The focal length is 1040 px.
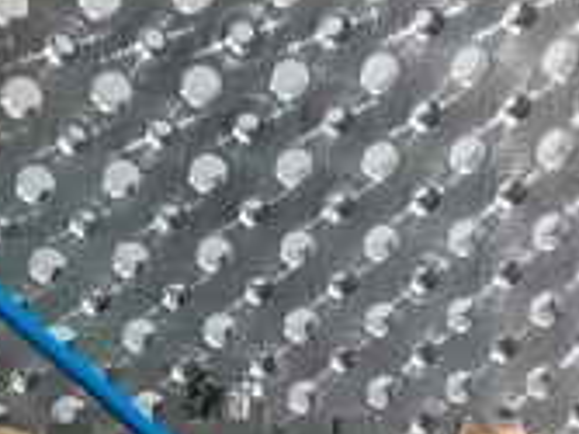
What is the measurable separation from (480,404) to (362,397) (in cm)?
3.0

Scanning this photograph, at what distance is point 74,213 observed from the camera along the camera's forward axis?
0.792ft

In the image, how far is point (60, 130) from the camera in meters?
0.235

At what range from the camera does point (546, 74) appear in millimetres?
239

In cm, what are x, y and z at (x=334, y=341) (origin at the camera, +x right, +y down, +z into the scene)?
(1.1, 3.1, 25.6)

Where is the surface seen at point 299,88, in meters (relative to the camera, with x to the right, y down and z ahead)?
(0.002, -0.028, 0.236)

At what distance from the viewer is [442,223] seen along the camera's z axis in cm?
24.8

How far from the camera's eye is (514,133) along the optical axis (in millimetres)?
242

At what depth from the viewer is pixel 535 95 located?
240 mm

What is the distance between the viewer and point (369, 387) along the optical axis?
0.260 meters

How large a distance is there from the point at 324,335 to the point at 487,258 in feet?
0.141

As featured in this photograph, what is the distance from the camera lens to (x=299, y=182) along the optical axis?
243 millimetres

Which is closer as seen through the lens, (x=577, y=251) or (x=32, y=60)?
(x=32, y=60)

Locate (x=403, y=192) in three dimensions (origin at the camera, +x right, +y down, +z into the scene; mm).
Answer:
(26, -5, 245)

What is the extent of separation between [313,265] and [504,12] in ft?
0.231

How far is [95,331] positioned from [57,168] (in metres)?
0.041

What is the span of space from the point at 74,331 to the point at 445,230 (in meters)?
0.092

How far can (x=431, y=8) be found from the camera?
0.233m

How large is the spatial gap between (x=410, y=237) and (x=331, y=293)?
2.3 cm
